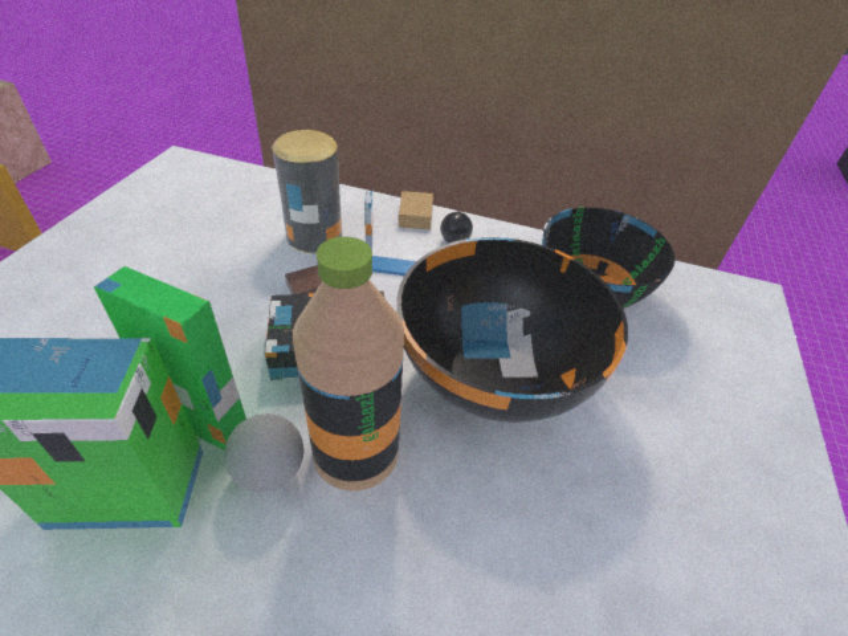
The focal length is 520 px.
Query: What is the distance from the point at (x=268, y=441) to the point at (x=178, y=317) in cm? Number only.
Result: 10.8
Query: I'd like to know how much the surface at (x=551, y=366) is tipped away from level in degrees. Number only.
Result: 38
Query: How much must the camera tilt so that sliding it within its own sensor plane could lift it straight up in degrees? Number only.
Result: 45
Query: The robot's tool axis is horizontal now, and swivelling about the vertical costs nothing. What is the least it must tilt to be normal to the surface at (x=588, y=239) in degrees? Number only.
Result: 26
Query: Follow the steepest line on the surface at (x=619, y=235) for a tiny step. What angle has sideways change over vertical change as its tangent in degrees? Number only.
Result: 20
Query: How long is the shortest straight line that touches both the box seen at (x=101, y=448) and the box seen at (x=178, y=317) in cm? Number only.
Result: 0.8
